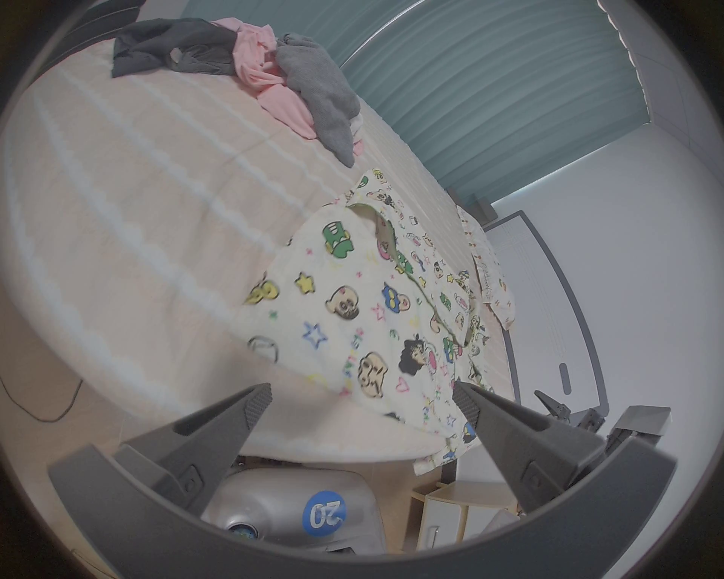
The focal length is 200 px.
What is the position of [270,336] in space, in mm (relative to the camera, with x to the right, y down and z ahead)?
(-71, 37, 143)

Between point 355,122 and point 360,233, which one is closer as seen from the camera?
point 360,233

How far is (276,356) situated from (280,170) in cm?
22.7

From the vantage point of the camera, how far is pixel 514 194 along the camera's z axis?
1.329 metres

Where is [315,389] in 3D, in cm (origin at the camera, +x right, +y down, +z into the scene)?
(-3.9, 8.5, 15.3)

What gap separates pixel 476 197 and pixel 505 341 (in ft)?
4.320

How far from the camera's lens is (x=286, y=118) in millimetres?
258

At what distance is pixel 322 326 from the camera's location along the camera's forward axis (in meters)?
0.181

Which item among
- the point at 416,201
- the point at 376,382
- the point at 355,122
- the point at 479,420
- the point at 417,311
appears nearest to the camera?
the point at 479,420

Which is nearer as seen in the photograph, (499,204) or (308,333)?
(308,333)

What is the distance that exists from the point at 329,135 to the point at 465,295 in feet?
1.638

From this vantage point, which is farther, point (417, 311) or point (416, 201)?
point (416, 201)

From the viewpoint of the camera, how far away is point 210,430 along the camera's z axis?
0.151 ft

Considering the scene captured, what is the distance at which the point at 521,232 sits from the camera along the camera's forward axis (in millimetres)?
1136

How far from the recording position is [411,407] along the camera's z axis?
221 mm

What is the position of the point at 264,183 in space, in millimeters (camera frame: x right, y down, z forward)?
(-113, -124, 197)

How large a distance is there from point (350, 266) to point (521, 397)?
107.4cm

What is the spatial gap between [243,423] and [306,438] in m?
0.097

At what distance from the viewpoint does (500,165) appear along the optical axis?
1.234 m

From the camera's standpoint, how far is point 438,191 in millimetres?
1011

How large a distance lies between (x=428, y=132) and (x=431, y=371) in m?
1.603

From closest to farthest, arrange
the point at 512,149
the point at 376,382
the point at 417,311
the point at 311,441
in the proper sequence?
the point at 311,441, the point at 376,382, the point at 417,311, the point at 512,149

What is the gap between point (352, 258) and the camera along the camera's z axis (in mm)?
244
